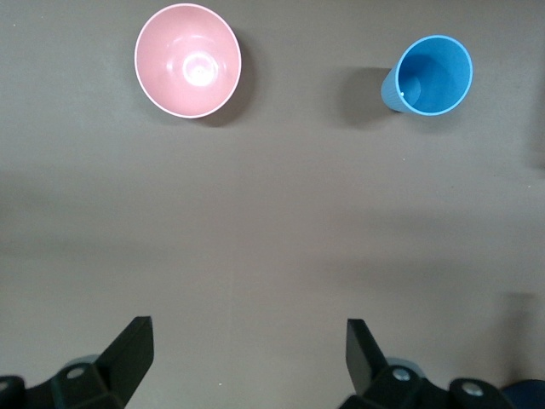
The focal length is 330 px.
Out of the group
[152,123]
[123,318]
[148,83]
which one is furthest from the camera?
[123,318]

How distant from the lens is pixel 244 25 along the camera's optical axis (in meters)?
0.447

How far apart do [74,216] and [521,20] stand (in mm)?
693

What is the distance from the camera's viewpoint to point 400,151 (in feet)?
1.542

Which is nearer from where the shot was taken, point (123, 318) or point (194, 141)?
point (194, 141)

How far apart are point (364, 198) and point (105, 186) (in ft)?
1.277

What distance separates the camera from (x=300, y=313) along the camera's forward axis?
0.524 m

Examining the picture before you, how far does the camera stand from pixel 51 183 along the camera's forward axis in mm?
500

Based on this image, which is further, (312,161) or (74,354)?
(74,354)

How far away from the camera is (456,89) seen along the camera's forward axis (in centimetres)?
37.7

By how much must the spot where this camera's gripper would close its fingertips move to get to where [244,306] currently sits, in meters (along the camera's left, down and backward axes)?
(0.037, 0.100, -0.361)

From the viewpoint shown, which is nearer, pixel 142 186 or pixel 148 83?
pixel 148 83

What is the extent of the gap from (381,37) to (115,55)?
37.0cm

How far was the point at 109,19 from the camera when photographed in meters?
0.452

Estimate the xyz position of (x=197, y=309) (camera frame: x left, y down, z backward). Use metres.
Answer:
(0.124, 0.167, -0.530)

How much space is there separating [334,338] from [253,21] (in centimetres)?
48.9

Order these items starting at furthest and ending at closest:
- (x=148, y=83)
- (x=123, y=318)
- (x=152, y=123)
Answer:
(x=123, y=318) > (x=152, y=123) > (x=148, y=83)

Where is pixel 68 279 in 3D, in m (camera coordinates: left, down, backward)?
(0.334, 0.119, -0.529)

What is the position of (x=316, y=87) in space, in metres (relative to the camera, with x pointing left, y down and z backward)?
(-0.058, -0.165, -0.458)

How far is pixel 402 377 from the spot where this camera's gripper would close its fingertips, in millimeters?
81

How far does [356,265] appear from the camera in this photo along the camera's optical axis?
19.87 inches

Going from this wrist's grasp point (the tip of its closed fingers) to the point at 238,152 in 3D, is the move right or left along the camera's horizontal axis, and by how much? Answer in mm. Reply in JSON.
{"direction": "left", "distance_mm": 42}

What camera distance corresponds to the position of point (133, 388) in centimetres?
12.9

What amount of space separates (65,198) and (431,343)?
61.9cm

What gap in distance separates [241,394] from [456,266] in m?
0.410

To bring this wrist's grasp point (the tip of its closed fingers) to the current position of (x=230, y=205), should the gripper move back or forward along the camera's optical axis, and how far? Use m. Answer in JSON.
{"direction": "forward", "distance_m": 0.331}

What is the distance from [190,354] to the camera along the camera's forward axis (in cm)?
54.7
